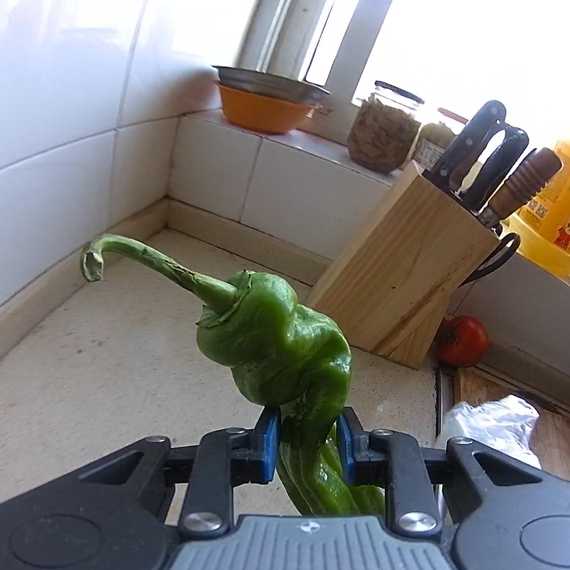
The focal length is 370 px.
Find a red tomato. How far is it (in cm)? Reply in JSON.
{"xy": [462, 339], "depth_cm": 42.7}
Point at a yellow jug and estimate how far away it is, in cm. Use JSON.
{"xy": [563, 224], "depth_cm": 35.6}
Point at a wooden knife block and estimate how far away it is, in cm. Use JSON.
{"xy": [391, 281], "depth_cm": 37.4}
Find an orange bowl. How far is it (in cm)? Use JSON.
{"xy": [245, 109], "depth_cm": 39.7}
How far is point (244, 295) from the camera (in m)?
0.10
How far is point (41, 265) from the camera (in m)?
0.30
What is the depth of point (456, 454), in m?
0.09
